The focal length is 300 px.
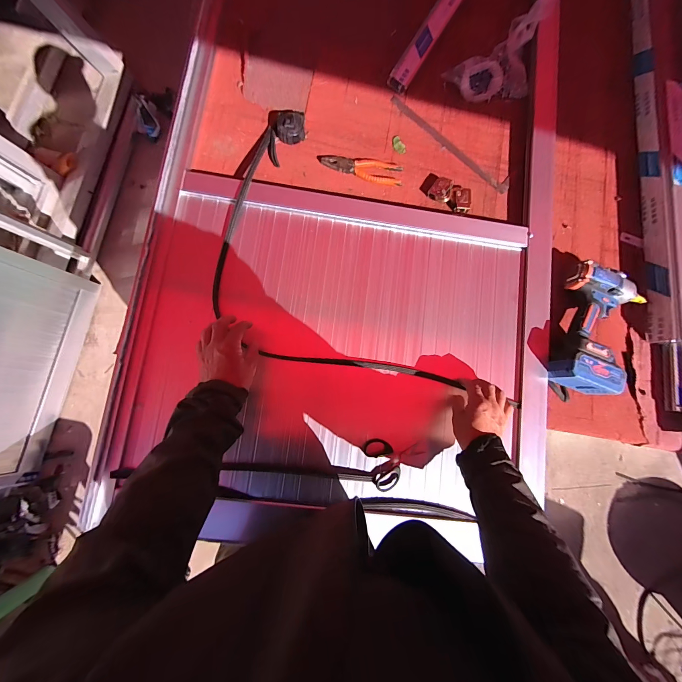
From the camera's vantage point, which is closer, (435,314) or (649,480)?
(435,314)

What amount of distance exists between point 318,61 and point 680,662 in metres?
2.427

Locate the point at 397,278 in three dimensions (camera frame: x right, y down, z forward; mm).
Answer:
(112, -126, 611)

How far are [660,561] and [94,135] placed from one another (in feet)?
9.687

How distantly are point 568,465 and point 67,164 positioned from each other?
98.11 inches

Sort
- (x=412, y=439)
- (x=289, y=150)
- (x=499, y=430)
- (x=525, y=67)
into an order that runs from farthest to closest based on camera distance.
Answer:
(x=525, y=67) → (x=289, y=150) → (x=412, y=439) → (x=499, y=430)

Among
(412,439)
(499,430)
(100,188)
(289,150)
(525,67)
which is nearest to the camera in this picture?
(499,430)

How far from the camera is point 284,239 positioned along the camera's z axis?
1.980 ft

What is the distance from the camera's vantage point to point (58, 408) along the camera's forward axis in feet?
4.027

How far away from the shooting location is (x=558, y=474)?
1.337 meters

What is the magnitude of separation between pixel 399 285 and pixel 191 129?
52.8 centimetres

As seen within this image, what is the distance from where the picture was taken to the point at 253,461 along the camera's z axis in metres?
0.544

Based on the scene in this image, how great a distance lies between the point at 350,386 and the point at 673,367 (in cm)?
67.2

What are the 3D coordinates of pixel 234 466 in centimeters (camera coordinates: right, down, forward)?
(-18.8, 22.1, 53.9)

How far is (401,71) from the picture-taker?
26.05 inches

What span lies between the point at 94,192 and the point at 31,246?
1.066ft

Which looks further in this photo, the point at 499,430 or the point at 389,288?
the point at 389,288

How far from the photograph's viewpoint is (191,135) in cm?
61.8

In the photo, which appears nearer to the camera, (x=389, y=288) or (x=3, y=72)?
(x=389, y=288)

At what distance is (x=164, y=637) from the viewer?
0.187 metres

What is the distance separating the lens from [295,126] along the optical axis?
24.61 inches

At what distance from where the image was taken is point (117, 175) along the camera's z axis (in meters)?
1.343

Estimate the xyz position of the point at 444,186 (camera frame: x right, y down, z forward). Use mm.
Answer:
(220, -327, 645)
